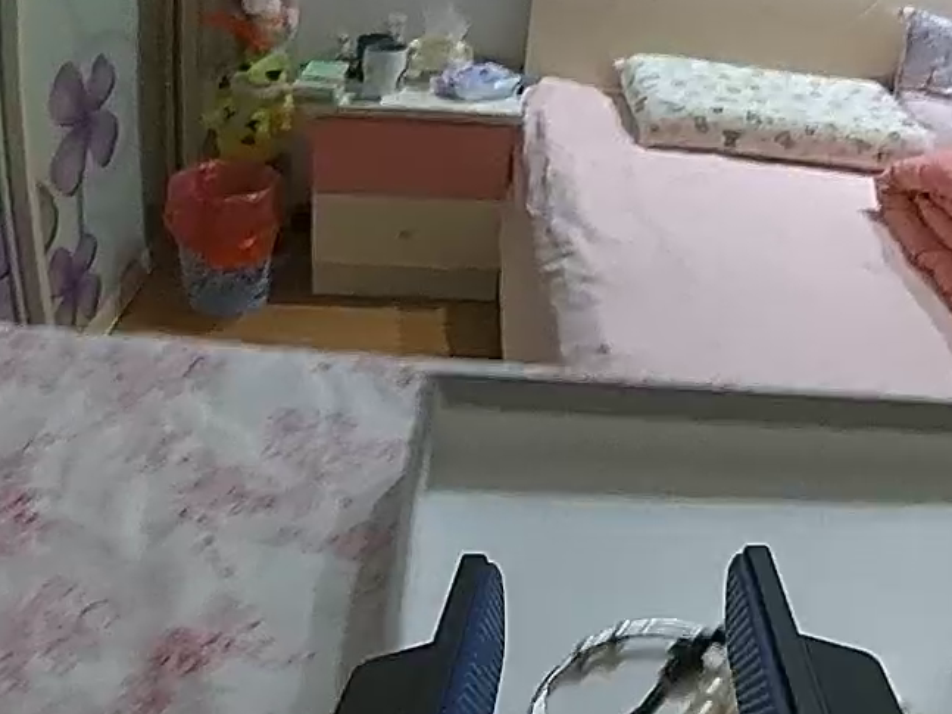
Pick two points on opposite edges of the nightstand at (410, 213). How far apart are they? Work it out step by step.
Physical span ≈ 46.2 cm
Edge pixels: (409, 294), (414, 89)
Span in pixels = sqrt((414 - 409)^2 + (294 - 89)^2) = 205 px
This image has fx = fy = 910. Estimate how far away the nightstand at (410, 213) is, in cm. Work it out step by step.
Depth = focal length * physical span / span in pixels = 910 * 46.2 / 205 = 205.1 cm
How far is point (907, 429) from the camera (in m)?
0.348
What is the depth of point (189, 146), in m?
2.049
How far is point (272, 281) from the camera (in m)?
2.037
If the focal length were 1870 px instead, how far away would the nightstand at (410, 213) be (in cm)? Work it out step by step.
Depth = focal length * physical span / span in pixels = 1870 * 46.2 / 205 = 421.4 cm
